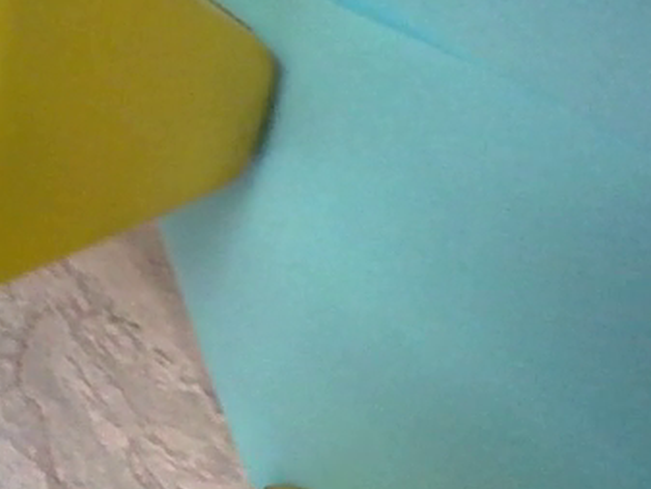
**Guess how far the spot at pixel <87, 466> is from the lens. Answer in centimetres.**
12.0 centimetres

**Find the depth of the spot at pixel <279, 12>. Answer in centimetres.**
8.0 centimetres

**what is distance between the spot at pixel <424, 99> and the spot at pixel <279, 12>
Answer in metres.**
0.019 metres

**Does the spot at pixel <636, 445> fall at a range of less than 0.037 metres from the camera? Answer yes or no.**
no

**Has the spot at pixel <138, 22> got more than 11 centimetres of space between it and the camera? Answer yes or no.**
no

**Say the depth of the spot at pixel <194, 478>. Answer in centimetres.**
10.5 centimetres

